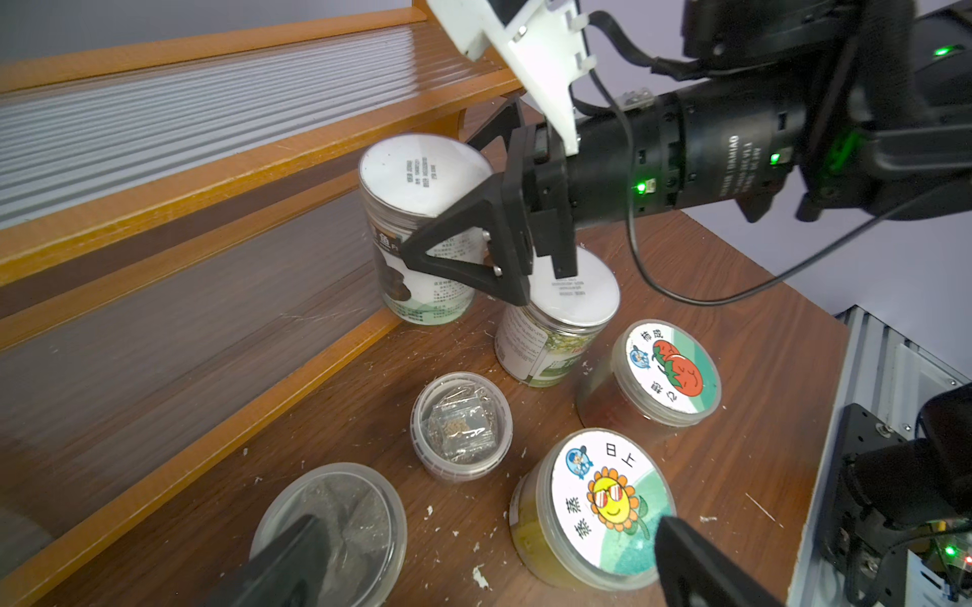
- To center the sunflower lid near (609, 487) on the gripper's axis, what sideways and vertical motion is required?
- The gripper should go 7 centimetres to the right and 8 centimetres down.
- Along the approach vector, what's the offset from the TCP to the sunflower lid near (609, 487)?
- 8 centimetres more.
